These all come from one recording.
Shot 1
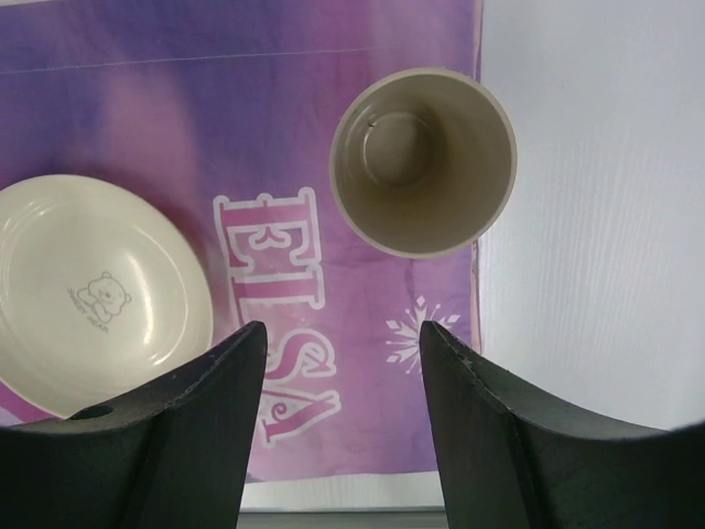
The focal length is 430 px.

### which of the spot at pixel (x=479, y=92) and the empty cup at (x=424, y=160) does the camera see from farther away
the empty cup at (x=424, y=160)

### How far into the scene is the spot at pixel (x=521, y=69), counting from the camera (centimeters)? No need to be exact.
30 cm

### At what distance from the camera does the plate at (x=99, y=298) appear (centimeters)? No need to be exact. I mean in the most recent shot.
35 cm

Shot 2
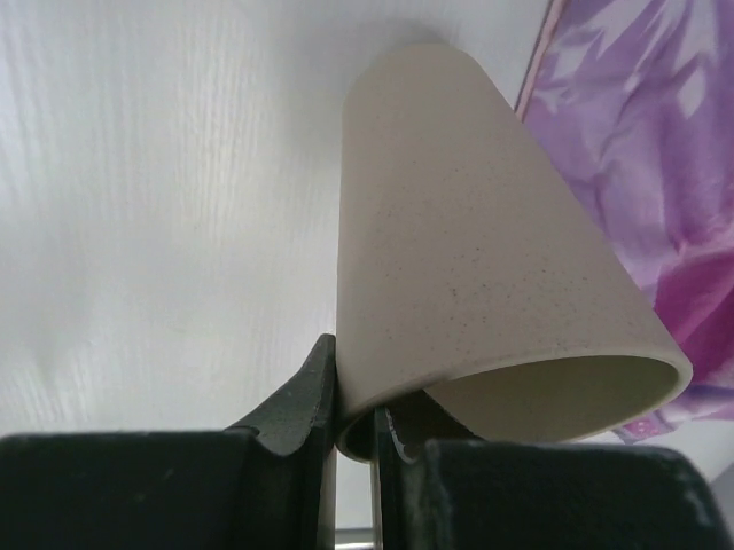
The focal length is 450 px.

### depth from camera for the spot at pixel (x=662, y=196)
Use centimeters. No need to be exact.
24 cm

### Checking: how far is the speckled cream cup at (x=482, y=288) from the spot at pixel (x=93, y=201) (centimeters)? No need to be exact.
18 cm

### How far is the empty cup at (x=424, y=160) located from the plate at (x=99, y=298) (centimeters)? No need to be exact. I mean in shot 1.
28 cm

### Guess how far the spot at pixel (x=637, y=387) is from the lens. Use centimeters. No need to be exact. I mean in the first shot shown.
39 cm

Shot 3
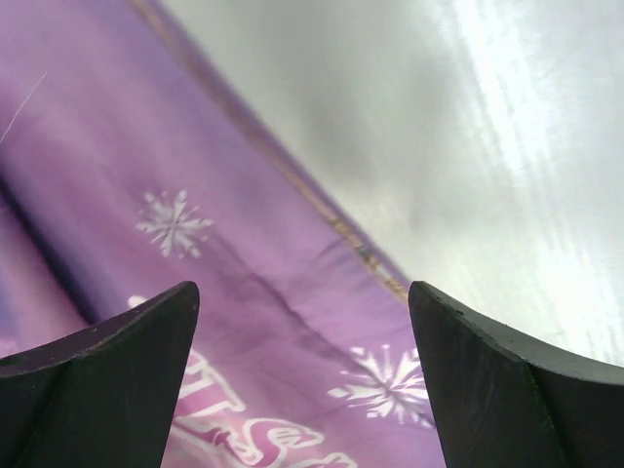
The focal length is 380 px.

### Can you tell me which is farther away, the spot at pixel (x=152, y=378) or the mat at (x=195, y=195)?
the mat at (x=195, y=195)

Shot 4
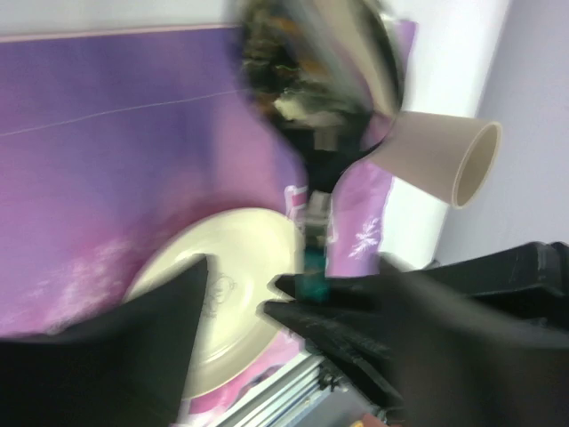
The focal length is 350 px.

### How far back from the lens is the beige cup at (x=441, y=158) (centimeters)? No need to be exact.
31 cm

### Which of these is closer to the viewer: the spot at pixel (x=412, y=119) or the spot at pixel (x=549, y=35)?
the spot at pixel (x=412, y=119)

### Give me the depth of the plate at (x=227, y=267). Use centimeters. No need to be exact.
32 cm

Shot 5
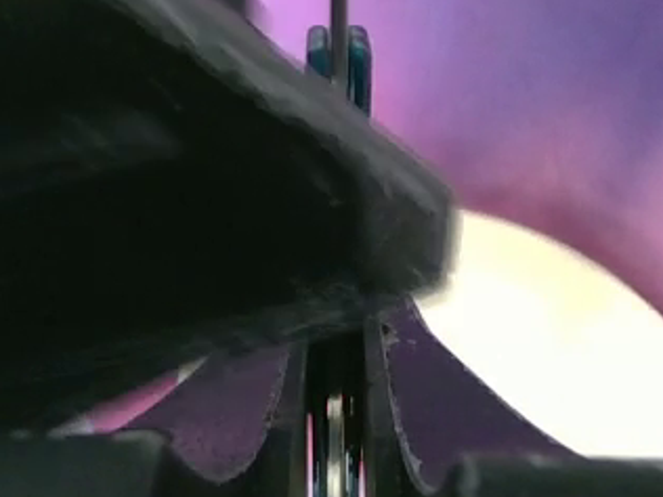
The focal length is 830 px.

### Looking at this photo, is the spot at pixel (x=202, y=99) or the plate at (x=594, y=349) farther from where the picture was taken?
the plate at (x=594, y=349)

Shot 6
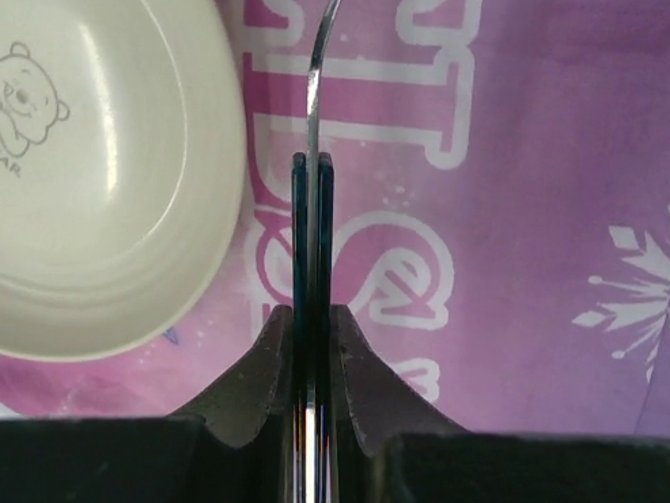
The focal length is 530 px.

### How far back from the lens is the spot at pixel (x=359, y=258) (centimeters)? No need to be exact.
20 cm

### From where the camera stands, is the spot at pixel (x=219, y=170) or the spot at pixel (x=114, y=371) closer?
the spot at pixel (x=219, y=170)

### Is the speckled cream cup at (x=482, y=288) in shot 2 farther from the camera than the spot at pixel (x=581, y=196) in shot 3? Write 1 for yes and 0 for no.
0

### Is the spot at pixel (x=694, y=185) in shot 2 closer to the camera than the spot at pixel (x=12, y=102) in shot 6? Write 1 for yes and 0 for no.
0

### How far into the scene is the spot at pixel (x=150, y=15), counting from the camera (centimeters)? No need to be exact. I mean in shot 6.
17 cm

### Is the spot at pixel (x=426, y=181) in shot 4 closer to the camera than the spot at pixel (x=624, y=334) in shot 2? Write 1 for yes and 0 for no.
0

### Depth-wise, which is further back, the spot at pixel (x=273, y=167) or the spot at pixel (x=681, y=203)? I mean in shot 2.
the spot at pixel (x=681, y=203)

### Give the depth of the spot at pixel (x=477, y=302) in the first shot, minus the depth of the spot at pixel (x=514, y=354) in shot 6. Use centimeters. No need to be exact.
15 cm

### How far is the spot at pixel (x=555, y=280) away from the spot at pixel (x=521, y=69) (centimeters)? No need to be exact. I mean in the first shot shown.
17 cm

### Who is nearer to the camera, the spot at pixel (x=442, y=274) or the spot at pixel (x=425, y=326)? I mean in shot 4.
the spot at pixel (x=425, y=326)

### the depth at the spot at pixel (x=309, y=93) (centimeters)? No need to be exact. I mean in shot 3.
14 cm

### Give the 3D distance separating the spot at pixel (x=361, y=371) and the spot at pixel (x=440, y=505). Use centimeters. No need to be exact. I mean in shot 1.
18 cm

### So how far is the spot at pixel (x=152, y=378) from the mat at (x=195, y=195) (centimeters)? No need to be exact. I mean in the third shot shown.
9 cm

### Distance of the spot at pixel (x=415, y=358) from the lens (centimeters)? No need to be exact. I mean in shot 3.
21 cm

